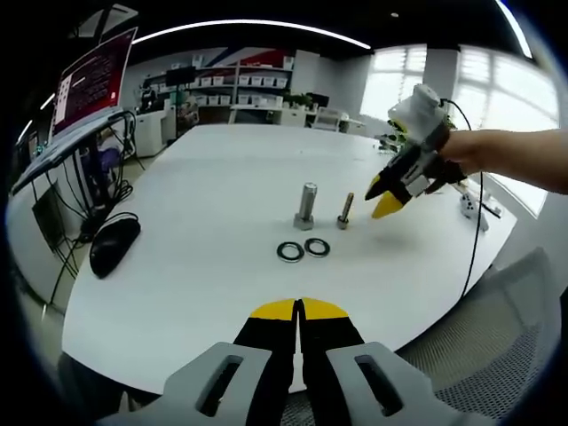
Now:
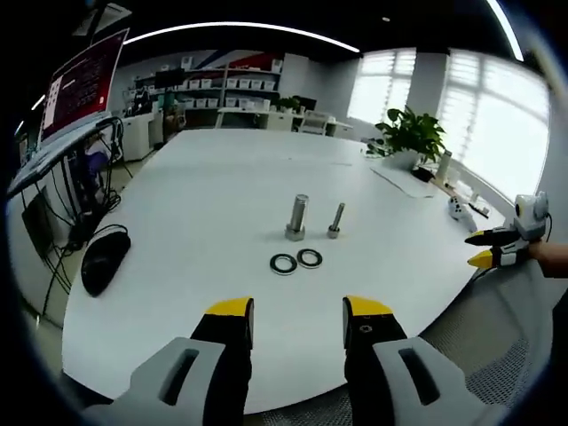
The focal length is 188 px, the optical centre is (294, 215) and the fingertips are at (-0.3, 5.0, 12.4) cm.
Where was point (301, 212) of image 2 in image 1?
[309, 201]
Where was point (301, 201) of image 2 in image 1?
[309, 190]
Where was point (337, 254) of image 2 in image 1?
[345, 244]
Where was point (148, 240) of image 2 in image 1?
[158, 228]
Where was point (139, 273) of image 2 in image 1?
[147, 259]
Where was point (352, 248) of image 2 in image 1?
[360, 240]
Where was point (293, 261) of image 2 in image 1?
[300, 249]
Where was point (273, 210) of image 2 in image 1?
[282, 202]
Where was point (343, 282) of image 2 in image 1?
[349, 274]
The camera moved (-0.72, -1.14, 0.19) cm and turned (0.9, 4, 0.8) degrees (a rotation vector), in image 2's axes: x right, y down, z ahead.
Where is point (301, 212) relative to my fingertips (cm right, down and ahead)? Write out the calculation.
Match in image 1: (309, 201)
Lens distortion: small
With the camera's turn undone = (309, 201) rotated by (-0.9, -4, -0.8) degrees = (296, 204)
Parallax in y = 204 − 212 = -8 px, too small to triangulate
Estimated depth ≈ 26.3 cm
Right of the camera = (x − centre x) × depth ÷ focal length = (301 − 294) × 26.3 ÷ 188 = 1.0 cm
Down from the camera = (y − centre y) × depth ÷ focal length = (212 − 215) × 26.3 ÷ 188 = -0.4 cm
Offset = (right, down, depth) − fingertips = (1.0, -0.4, 26.3) − (-0.3, 5.0, 12.4) = (1.3, -5.4, 13.9) cm
Is that point where the fingertips would close? no
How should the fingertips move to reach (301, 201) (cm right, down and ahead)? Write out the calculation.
Match in image 1: (309, 190)
Lens distortion: small
With the camera's turn undone = (309, 190) rotated by (-0.9, -4, -0.8) degrees = (295, 193)
Parallax in y = 193 − 201 = -8 px, too small to triangulate
Estimated depth ≈ 25.3 cm
Right of the camera = (x − centre x) × depth ÷ focal length = (301 − 294) × 25.3 ÷ 188 = 0.9 cm
Down from the camera = (y − centre y) × depth ÷ focal length = (201 − 215) × 25.3 ÷ 188 = -1.9 cm
Offset = (right, down, depth) − fingertips = (0.9, -1.9, 25.3) − (-0.3, 5.0, 12.4) = (1.2, -6.9, 12.9) cm
Is that point where the fingertips would close? no
